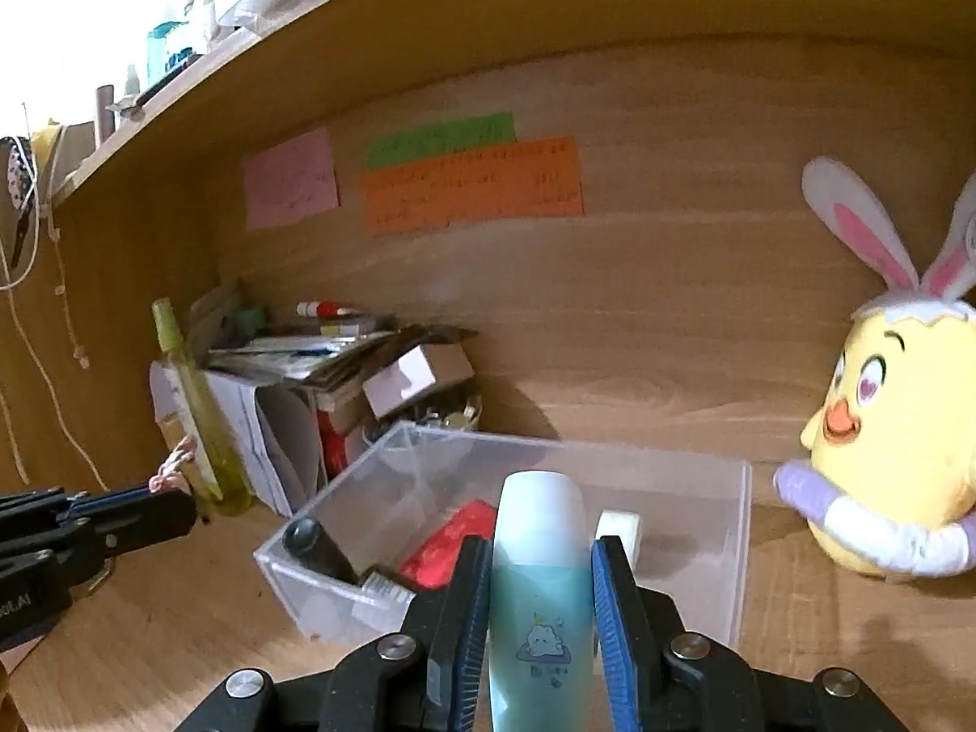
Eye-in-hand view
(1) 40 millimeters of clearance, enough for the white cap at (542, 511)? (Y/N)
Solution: Y.
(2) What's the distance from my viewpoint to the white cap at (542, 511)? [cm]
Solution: Its depth is about 12.4 centimeters.
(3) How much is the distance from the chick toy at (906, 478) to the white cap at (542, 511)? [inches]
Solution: roughly 8.5 inches
